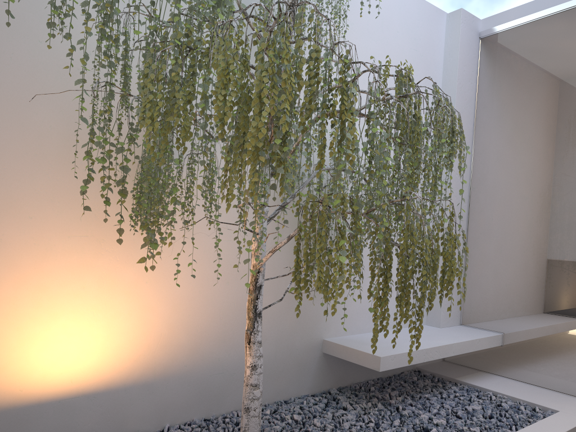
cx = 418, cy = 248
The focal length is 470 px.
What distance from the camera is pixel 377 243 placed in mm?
2197

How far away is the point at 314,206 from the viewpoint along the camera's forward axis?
2.10 metres

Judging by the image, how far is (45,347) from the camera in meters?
2.45

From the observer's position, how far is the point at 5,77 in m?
2.28

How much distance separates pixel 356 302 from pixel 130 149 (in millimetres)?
2020

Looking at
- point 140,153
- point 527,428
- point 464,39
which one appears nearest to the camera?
point 140,153

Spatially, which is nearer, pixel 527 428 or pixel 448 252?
pixel 448 252

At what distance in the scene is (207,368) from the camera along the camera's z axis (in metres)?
3.06

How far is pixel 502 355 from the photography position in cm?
426

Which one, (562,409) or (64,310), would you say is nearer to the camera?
(64,310)

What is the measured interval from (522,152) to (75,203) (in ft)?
10.7

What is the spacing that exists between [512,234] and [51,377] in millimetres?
3346

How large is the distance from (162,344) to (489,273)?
2.69m

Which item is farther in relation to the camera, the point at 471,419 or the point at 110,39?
the point at 471,419

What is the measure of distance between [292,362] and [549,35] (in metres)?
3.38

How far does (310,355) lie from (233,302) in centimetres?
77

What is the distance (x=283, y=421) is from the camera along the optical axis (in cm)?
311

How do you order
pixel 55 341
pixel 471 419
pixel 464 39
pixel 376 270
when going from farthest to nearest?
pixel 464 39 > pixel 376 270 > pixel 471 419 > pixel 55 341

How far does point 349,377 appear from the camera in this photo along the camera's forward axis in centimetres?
389

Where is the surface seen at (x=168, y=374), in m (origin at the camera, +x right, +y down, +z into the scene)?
(-1.53, 0.77, 2.89)

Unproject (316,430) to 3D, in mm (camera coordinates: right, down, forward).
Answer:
(-626, 1134, 2938)

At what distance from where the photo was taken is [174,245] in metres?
2.87

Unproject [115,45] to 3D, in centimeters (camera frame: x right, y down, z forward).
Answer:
(-149, -97, 228)
